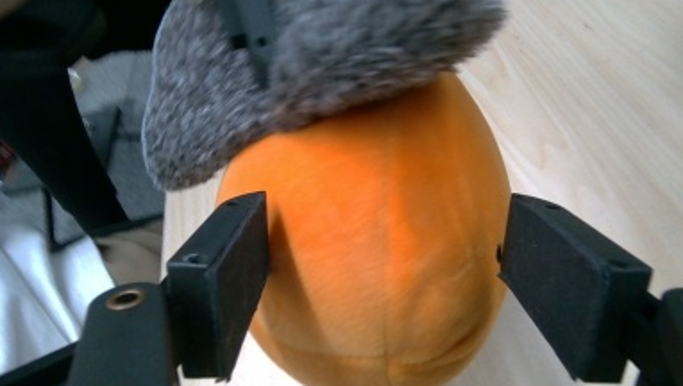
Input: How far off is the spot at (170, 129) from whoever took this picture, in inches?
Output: approx. 5.8 in
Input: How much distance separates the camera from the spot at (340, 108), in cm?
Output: approx. 11.3 cm
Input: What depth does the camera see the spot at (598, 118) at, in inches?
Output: approx. 10.1 in
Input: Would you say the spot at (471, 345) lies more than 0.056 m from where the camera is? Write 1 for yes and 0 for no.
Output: 1
